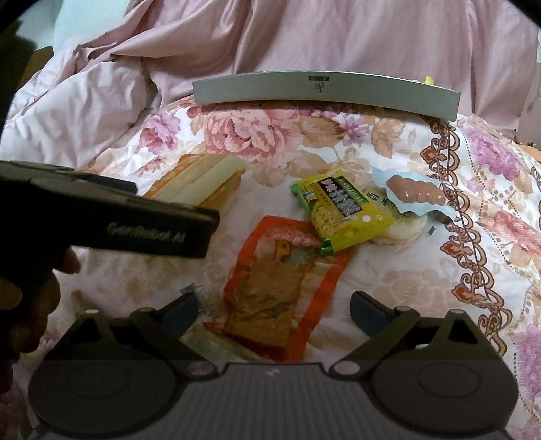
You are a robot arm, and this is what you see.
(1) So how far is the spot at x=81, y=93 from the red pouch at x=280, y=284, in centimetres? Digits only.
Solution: 45.0
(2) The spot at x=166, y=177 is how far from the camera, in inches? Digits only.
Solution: 8.0
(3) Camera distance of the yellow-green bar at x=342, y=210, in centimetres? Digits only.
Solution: 18.8
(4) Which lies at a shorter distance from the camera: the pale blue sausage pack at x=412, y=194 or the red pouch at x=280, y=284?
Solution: red pouch
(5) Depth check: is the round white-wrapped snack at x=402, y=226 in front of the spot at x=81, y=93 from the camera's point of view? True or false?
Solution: True
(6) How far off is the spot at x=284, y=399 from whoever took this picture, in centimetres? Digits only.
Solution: 4.5
